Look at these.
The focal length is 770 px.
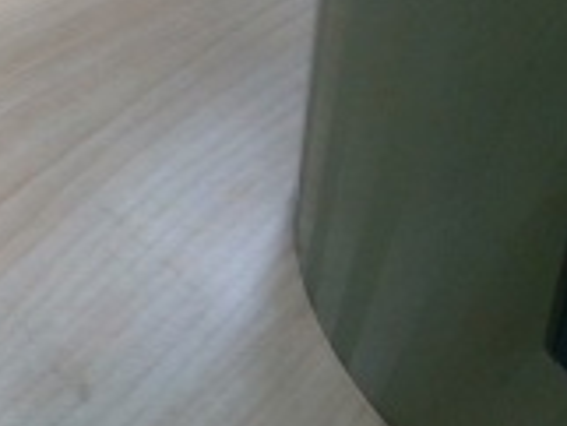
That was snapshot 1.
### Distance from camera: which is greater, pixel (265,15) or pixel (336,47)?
pixel (265,15)

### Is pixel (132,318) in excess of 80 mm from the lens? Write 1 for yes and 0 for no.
1

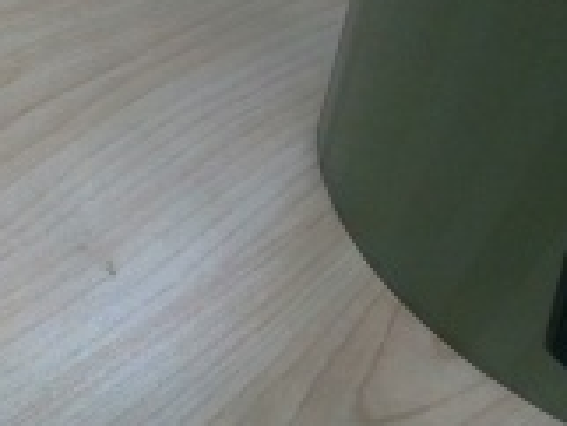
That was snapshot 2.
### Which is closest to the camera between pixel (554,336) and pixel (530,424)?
pixel (554,336)

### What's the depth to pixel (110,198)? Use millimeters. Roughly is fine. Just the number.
189

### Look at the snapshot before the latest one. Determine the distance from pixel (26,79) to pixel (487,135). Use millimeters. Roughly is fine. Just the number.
164

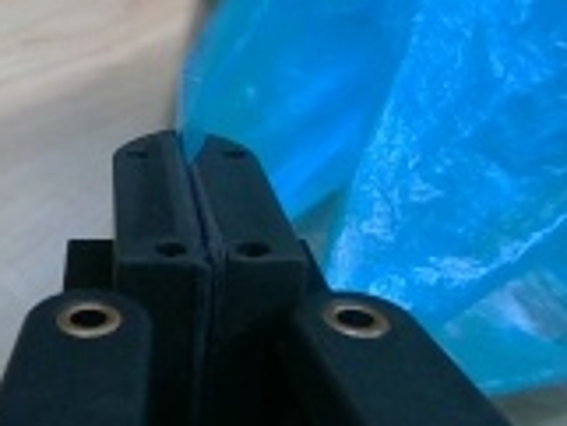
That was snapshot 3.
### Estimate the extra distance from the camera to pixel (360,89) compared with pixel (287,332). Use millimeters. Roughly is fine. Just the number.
65

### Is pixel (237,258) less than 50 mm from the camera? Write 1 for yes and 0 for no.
0

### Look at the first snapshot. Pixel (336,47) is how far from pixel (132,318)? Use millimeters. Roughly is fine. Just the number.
80

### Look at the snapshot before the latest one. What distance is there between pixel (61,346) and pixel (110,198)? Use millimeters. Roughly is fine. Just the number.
46

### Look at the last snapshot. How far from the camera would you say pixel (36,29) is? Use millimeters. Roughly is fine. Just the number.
440

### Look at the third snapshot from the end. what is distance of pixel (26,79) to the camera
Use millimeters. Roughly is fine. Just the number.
227

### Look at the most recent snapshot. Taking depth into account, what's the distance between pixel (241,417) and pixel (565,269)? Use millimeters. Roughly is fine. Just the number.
83

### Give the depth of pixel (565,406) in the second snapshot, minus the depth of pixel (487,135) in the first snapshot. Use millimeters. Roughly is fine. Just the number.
72

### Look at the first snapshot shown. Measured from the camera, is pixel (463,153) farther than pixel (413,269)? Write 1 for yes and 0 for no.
0

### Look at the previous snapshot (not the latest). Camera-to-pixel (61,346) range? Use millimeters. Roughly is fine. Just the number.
156

